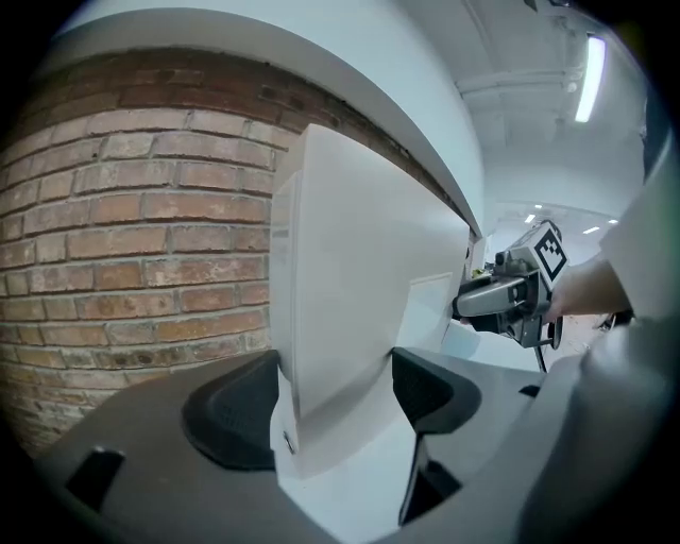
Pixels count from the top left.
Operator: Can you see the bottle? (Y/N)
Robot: N
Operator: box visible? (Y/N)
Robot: Y
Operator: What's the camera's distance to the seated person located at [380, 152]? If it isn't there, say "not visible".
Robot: not visible
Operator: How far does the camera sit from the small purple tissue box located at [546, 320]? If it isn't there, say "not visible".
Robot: not visible
